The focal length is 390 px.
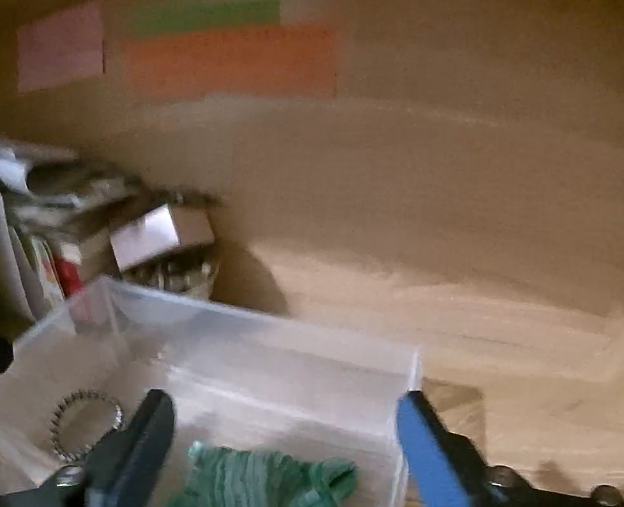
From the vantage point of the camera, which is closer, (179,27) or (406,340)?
(179,27)

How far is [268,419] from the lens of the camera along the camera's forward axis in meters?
0.265

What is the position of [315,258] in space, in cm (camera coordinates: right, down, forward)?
(0.3, 0.5, 37.2)

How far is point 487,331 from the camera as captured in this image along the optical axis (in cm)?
35.7

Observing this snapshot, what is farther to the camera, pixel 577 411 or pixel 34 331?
pixel 577 411

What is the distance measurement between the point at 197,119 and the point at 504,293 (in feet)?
1.075

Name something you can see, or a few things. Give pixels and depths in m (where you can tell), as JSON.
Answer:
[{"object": "black-and-white braided hair tie", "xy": [83, 423]}, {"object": "green knitted cloth", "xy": [263, 493], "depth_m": 0.183}, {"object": "clear plastic bin", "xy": [396, 376]}]

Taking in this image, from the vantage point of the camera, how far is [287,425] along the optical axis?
0.859ft

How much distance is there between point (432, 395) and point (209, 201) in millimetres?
269

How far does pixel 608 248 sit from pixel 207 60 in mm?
401

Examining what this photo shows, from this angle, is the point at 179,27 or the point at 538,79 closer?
the point at 538,79

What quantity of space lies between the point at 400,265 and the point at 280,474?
218 mm

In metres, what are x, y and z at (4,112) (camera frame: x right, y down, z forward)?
(-0.392, -0.201, 0.375)

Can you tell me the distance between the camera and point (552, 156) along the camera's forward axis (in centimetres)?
28.0

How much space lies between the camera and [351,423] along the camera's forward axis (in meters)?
0.265

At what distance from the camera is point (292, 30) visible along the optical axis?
0.952ft

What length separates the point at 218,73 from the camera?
1.047 feet

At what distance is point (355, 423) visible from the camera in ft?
0.870
